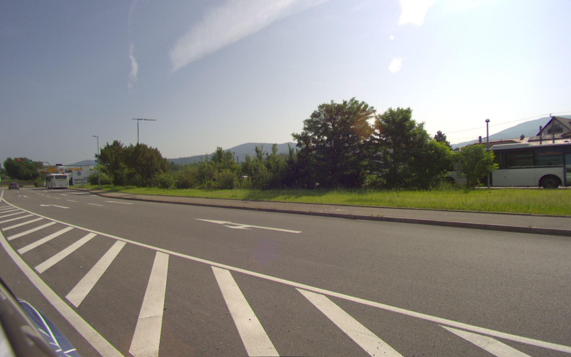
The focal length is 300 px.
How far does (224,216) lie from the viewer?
1255 cm

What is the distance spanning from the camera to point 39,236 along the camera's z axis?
8.35 metres

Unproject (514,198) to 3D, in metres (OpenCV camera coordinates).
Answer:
(9.57, 0.83, 12.16)

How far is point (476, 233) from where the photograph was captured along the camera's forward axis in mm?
7695

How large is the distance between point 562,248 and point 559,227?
2389 mm

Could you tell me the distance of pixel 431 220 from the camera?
9.35 meters

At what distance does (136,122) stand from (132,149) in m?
7.34

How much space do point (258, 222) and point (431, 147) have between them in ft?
48.7

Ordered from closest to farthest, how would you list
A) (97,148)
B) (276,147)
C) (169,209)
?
(169,209), (276,147), (97,148)

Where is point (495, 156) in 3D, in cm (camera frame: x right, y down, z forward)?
(1342, -131, 1858)

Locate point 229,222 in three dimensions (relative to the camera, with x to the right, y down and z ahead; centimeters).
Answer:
(-182, 156, 1045)

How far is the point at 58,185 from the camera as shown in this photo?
61.1 meters

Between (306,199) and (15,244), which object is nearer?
(15,244)

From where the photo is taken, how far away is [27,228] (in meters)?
10.2

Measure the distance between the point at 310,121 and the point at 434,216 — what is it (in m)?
14.6

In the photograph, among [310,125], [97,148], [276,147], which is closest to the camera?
[310,125]

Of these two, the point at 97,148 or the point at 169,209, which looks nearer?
the point at 169,209

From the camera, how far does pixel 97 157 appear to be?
1943 inches

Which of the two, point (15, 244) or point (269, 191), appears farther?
point (269, 191)

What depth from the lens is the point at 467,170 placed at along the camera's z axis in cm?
1869

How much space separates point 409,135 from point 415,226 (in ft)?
41.8

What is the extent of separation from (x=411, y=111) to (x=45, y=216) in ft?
73.2

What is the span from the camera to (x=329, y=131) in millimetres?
23063
